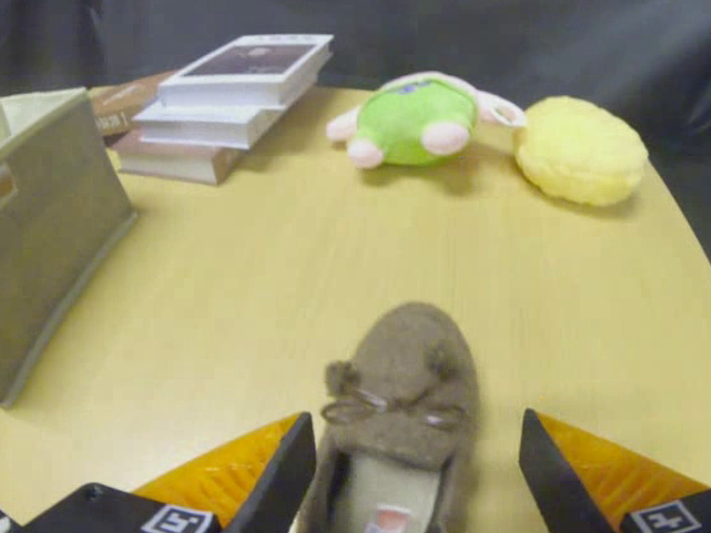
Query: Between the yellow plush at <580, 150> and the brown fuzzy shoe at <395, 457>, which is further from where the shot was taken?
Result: The yellow plush.
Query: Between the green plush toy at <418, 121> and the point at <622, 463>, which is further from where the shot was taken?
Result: The green plush toy at <418, 121>.
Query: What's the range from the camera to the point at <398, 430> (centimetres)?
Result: Approx. 18.9 centimetres.
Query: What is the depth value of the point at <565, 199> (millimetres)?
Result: Approx. 434 millimetres.
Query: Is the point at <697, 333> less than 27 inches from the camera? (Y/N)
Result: Y.
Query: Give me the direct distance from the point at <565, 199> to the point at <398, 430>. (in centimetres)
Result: Approx. 37.8 centimetres.
